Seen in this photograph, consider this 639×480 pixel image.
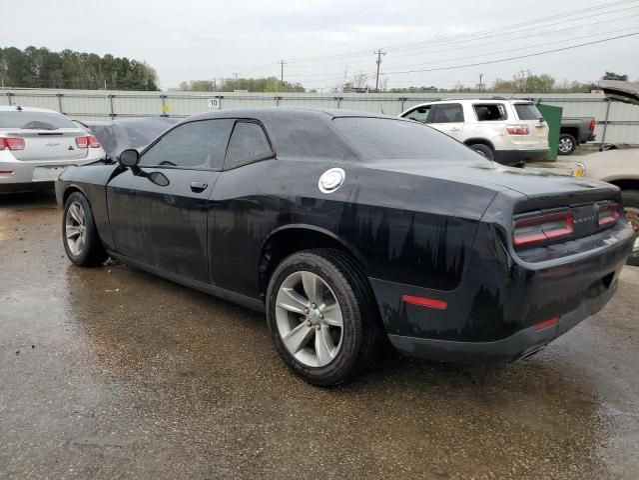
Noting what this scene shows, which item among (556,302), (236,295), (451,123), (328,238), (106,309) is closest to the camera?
(556,302)

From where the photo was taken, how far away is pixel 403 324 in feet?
7.61

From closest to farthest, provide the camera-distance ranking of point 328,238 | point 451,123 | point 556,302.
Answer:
point 556,302
point 328,238
point 451,123

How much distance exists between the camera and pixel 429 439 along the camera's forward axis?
227 cm

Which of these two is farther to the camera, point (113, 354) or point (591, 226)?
point (113, 354)

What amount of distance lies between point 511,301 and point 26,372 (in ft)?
8.68

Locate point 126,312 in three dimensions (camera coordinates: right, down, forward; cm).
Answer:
(-148, 55, 373)

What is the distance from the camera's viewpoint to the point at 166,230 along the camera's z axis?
11.7 ft

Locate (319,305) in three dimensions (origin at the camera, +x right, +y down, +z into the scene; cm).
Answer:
(0, 35, 265)

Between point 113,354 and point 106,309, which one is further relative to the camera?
point 106,309

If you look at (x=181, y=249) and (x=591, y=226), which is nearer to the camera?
(x=591, y=226)

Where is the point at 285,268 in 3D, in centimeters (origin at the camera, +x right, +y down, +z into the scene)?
(-19, 16, 272)

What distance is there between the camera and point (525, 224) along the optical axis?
2.15 meters

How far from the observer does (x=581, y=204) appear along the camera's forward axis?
250 cm

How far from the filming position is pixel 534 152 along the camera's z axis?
10664 millimetres

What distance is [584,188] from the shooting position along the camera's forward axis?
2547mm

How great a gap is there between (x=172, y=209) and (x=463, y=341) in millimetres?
2237

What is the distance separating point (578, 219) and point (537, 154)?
913 centimetres

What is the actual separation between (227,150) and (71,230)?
97.0 inches

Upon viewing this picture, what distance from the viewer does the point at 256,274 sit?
2.99 m

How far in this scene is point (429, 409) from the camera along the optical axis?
99.5 inches

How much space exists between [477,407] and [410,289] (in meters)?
0.82

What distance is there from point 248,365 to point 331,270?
90 centimetres
